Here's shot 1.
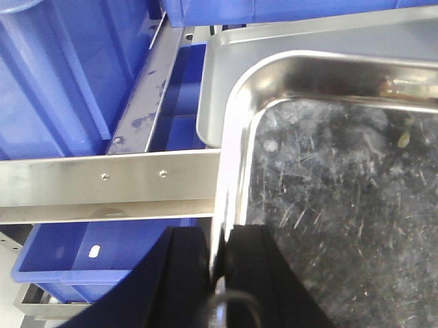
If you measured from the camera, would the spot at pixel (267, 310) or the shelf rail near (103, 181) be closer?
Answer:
spot at pixel (267, 310)
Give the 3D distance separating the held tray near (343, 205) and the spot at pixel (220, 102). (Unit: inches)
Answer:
9.8
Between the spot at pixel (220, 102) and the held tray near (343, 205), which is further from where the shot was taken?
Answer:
spot at pixel (220, 102)
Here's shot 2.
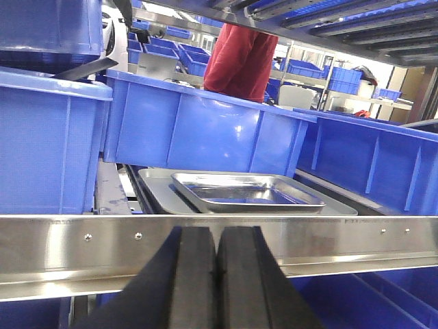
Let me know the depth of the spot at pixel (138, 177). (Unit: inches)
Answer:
24.0
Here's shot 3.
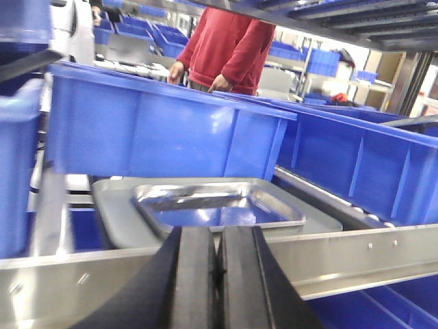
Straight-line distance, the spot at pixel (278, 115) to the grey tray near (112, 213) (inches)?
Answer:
15.5
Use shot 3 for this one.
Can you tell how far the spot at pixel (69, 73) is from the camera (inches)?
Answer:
20.2
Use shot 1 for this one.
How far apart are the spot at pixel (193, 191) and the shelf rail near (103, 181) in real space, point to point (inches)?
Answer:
3.6
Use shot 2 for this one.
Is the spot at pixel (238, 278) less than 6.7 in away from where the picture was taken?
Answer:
yes
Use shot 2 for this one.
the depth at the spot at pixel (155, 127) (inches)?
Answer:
26.1
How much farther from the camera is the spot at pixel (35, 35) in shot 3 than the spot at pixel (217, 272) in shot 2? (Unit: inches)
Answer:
22.5
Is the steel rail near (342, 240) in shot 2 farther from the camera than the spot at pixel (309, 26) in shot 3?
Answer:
no
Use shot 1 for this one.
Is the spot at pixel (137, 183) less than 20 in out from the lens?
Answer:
yes
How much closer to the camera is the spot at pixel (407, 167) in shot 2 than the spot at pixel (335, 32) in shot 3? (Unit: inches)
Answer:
22.9
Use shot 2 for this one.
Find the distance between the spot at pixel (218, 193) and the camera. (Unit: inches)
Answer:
24.6
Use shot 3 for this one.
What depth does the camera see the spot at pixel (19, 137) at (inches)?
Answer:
12.3
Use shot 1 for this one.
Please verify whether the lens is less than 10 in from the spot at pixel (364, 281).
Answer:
yes
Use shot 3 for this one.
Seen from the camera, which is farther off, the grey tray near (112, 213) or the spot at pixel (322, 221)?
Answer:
spot at pixel (322, 221)
